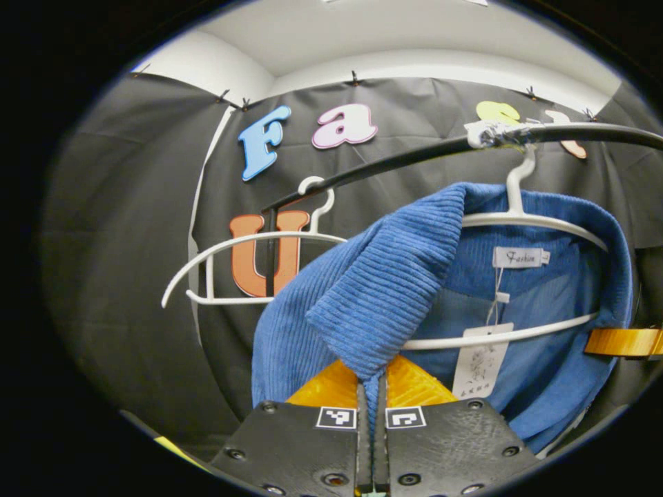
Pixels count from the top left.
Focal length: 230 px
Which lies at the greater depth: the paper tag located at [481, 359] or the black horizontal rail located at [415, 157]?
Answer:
the black horizontal rail
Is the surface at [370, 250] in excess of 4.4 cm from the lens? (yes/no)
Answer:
yes
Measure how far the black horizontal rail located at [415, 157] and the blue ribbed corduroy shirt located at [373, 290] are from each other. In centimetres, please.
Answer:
14.3 cm
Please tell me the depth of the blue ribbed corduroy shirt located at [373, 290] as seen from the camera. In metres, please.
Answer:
0.102 m
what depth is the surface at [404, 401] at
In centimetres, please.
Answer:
7.0 cm
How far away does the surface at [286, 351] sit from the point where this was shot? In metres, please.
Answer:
0.125 m
